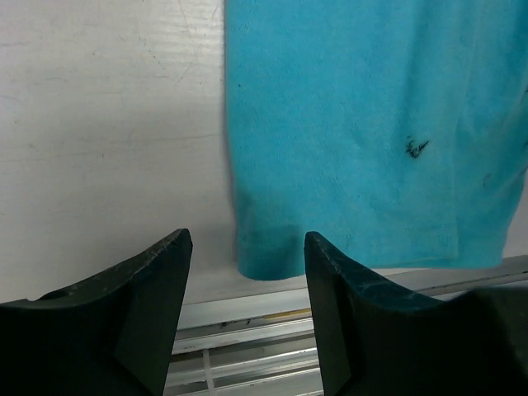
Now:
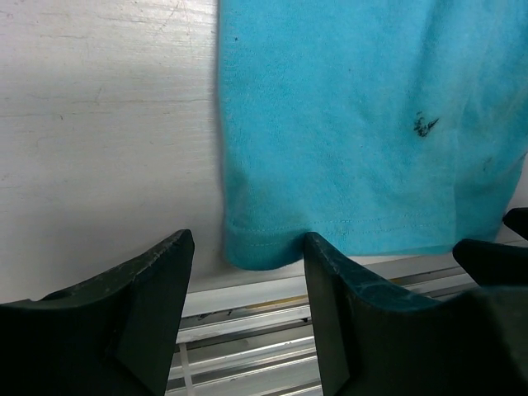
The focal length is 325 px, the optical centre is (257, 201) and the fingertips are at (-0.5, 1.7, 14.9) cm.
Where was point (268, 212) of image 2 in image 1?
[273, 228]
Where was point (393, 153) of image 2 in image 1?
[389, 173]
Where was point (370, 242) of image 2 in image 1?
[372, 255]
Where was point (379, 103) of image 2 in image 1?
[371, 130]
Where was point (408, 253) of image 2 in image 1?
[411, 266]
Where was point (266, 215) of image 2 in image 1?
[272, 231]
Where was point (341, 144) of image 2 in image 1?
[338, 167]
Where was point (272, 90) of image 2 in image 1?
[273, 124]
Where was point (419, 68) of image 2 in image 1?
[406, 98]
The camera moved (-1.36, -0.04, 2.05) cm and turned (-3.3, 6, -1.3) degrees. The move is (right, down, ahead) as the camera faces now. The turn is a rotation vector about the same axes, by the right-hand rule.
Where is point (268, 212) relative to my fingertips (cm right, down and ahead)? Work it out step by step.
In image 1: (273, 228)
Lens distortion: small
Corrected for the turn = (273, 228) rotated by (3.3, -6, 1.3) degrees = (239, 209)
Parallax in x = 239 - 268 = -29 px
Pixels from centre = 239 - 257 = -18 px
Depth = (focal length × move right - pixels from centre × move ahead) / parallax = (325 × (-1.36) - (-18) × 2.05) / (-29) = (-442 - (-36.9)) / (-29) = -405.1 / (-29) = 14.0 cm
Right of the camera = (x - centre x) × depth / focal length = (268 - 257) × 14.0 / 325 = 0.5 cm
Down from the camera = (y - centre y) × depth / focal length = (212 - 201) × 14.0 / 325 = 0.5 cm
Offset = (right, down, depth) - fingertips = (0.5, 0.5, 14.0) - (-0.5, 1.7, 14.9) = (1.0, -1.2, -0.9) cm
Would closing now pinch that exact spot? maybe
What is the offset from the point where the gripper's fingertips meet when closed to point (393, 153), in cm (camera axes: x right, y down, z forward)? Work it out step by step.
In image 1: (389, 173)
Lens distortion: small
Corrected for the turn = (389, 173) rotated by (3.3, -6, 1.3) degrees = (352, 158)
Parallax in x = 352 - 393 = -41 px
Pixels from centre = 352 - 257 = 95 px
Depth = (focal length × move right - pixels from centre × move ahead) / parallax = (325 × (-1.36) - 95 × 2.05) / (-41) = (-442 - 194.75) / (-41) = -636.75 / (-41) = 15.5 cm
Right of the camera = (x - centre x) × depth / focal length = (393 - 257) × 15.5 / 325 = 6.5 cm
Down from the camera = (y - centre y) × depth / focal length = (153 - 201) × 15.5 / 325 = -2.3 cm
Offset = (right, down, depth) - fingertips = (6.5, -2.3, 15.5) - (-0.5, 1.7, 14.9) = (7.0, -4.0, 0.6) cm
Would closing now pinch that exact spot? no
